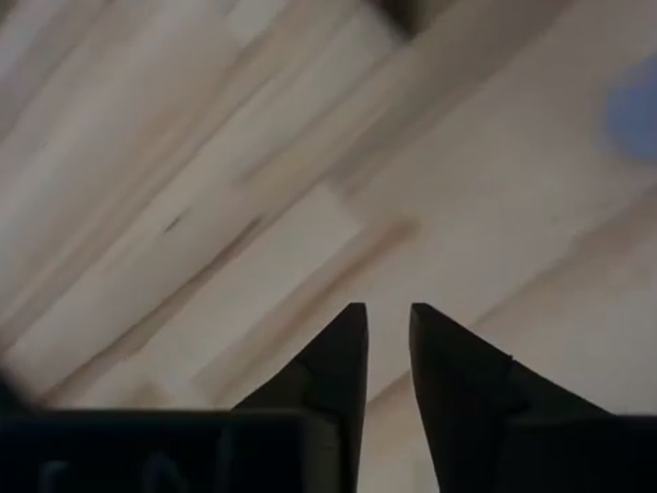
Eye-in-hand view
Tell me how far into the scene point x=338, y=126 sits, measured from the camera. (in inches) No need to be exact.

11 in

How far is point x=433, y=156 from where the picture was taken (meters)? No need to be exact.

0.27 m

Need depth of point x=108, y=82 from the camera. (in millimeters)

313 mm

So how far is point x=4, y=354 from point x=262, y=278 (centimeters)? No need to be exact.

24 cm

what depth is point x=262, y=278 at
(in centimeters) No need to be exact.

31 cm

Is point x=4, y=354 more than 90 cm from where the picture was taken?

nope

